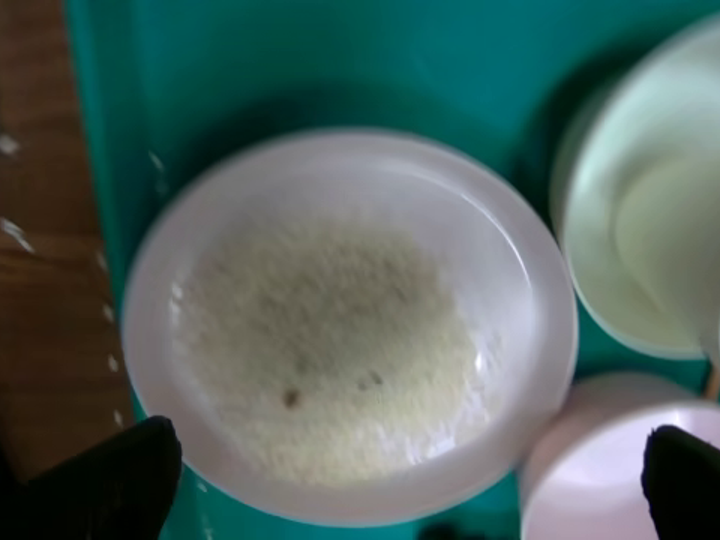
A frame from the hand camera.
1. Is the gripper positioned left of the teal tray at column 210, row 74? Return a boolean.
False
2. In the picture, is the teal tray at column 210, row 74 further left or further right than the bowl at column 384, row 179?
Left.
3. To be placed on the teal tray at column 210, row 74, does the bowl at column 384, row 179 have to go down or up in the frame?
Up.
